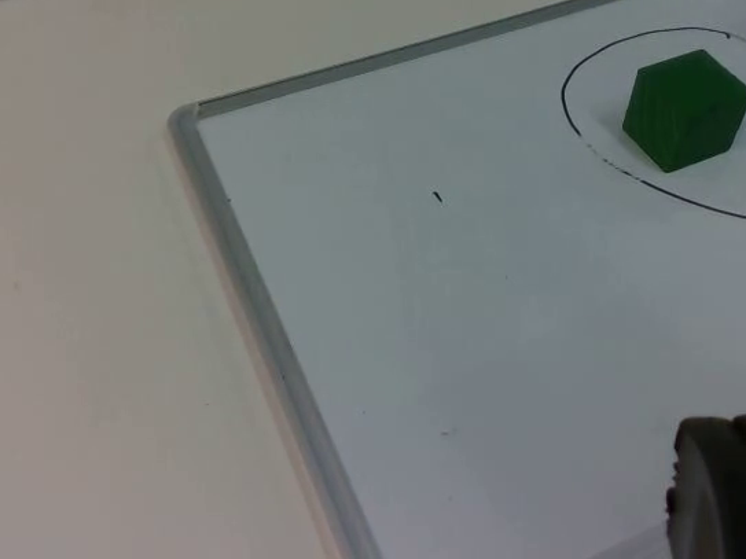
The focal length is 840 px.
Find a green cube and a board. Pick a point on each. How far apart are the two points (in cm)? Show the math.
Green cube: pixel (687, 109), depth: about 50.1 cm
Board: pixel (495, 305), depth: about 46.8 cm
Offset in the image plane: about 16.3 cm
Depth offset = 50.1 - 46.8 = 3.3 cm
Distance = sqrt(offset in the image plane^2 + depth offset^2) = sqrt(16.3^2 + 3.3^2) = 16.6 cm
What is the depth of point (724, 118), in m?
0.518
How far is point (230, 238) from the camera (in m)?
0.504
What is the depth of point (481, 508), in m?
0.390
